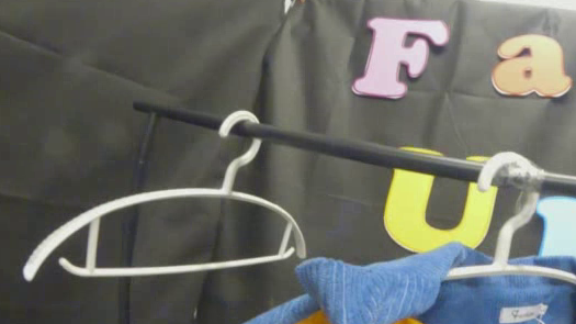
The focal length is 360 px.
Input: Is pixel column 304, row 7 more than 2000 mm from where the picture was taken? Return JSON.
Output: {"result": false}
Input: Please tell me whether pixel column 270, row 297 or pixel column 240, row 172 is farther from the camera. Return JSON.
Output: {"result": "pixel column 240, row 172"}
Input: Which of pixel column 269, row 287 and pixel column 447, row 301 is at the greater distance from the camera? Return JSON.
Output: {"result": "pixel column 269, row 287"}
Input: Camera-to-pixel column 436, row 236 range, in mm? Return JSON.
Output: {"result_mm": 839}
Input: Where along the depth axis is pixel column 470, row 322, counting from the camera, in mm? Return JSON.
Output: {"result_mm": 207}
